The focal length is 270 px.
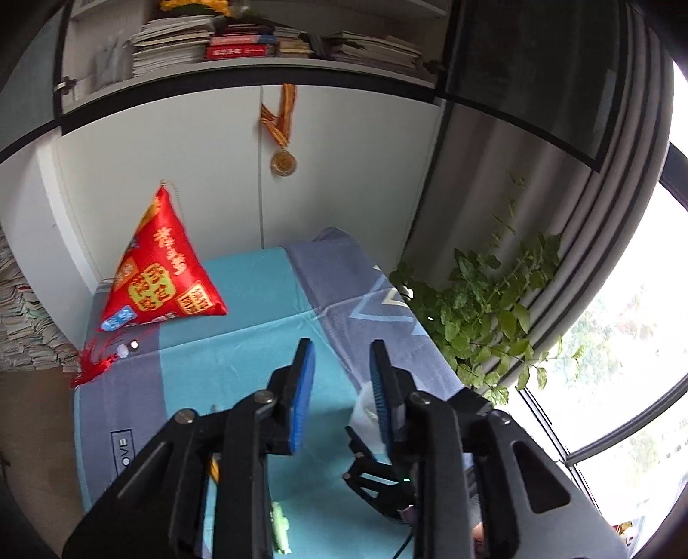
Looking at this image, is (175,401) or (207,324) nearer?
(175,401)

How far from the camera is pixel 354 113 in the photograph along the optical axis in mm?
563

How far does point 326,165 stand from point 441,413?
2.191 feet

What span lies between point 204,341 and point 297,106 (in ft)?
1.691

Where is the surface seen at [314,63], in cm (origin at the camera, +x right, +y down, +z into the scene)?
(-7.1, -49.3, 44.4)

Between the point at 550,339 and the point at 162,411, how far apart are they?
33.88 inches

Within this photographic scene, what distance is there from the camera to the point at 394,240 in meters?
0.966

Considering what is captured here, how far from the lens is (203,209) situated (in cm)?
56.3

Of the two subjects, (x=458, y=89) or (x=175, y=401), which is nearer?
(x=175, y=401)

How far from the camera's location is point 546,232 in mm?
530

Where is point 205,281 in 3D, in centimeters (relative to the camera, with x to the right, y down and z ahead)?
(-20.2, 0.1, 34.4)

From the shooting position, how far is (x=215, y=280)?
422 millimetres

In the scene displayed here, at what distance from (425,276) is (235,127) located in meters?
0.834

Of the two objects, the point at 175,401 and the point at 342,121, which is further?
the point at 342,121

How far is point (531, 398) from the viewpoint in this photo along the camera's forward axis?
82.1cm

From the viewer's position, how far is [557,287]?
52.3 cm

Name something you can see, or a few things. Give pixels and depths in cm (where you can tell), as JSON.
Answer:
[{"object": "red triangular pillow", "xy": [161, 267], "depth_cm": 28.0}, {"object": "highlighter", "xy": [280, 527]}, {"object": "leafy plant", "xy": [486, 310], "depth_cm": 56.5}, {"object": "medal", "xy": [283, 164], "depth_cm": 57.0}]

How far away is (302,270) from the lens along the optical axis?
0.471m
